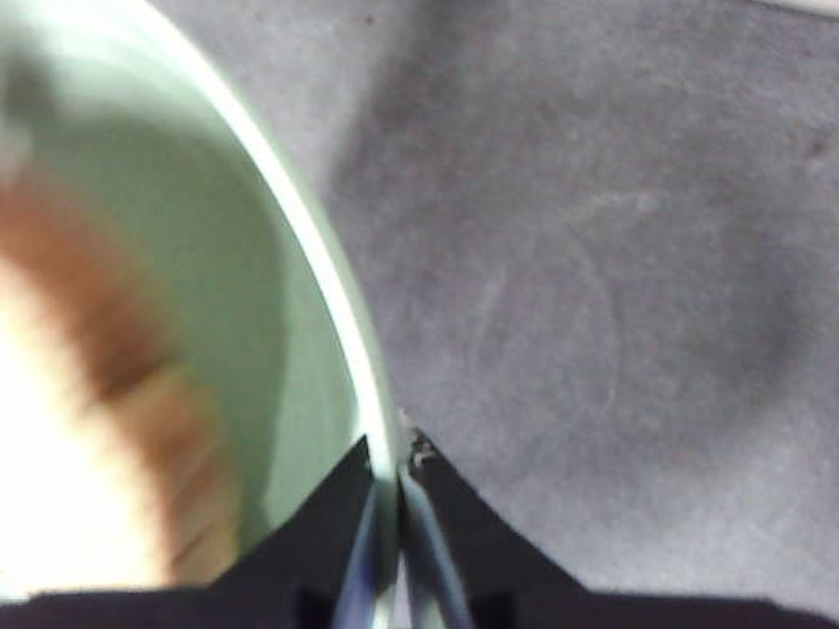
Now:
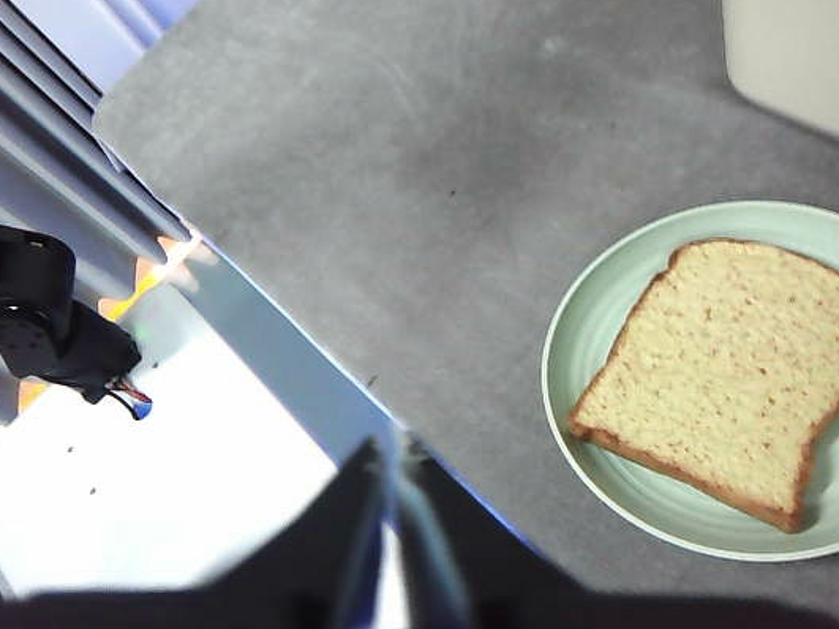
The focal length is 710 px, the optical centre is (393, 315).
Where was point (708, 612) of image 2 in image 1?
on the gripper
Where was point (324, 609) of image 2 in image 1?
on the gripper
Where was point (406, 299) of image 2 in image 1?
hidden
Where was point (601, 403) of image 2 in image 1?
hidden
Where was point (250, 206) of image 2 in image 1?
out of view
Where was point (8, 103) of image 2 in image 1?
out of view
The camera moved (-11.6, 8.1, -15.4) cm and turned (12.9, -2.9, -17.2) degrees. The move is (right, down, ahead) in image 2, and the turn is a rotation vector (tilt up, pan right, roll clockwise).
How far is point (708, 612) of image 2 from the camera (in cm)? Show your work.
Same point in image 1: it moves with the camera, so can't triangulate
Depth ~ 5.7 cm
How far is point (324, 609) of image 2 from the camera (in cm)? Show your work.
Same point in image 1: it moves with the camera, so can't triangulate
Depth ~ 6.9 cm
